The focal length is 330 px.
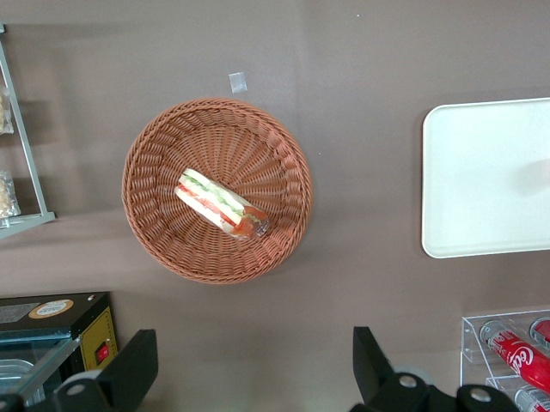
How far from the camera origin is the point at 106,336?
22.73 inches

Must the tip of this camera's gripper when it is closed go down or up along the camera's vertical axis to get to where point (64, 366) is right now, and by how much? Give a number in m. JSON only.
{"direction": "down", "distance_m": 0.170}

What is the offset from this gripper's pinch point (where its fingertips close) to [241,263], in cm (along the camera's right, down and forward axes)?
(-4.8, 3.6, 39.8)

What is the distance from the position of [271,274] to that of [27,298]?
435 millimetres

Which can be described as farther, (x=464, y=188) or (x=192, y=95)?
(x=464, y=188)

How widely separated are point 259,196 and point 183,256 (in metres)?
0.163

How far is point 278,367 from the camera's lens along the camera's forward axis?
646 mm

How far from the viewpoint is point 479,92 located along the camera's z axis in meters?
0.543

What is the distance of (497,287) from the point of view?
61.7cm

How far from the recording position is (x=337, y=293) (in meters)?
0.615

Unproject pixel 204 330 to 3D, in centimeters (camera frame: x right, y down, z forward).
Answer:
(-13.7, 22.7, 62.8)

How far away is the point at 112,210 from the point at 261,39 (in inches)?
14.96

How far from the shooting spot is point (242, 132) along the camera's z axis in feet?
1.754

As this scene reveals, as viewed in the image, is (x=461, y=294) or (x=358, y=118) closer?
(x=358, y=118)

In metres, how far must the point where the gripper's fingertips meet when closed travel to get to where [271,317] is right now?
0.483

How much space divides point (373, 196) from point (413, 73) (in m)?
0.210

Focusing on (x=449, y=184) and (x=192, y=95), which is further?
(x=449, y=184)

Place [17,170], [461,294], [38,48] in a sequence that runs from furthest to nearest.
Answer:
[461,294] → [17,170] → [38,48]

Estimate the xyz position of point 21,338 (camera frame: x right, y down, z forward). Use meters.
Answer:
(-0.372, 0.186, 0.481)

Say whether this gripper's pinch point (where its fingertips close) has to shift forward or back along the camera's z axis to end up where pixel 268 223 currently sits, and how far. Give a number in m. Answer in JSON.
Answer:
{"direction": "forward", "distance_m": 0.400}

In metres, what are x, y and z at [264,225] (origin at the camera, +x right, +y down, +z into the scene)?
(-0.022, 0.024, 0.547)

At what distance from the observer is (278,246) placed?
54.6 cm

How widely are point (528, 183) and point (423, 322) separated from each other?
0.310 meters

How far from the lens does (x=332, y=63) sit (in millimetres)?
530

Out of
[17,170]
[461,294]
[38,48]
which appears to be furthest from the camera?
[461,294]

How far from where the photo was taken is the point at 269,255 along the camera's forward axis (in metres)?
0.549

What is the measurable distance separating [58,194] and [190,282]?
0.272 meters
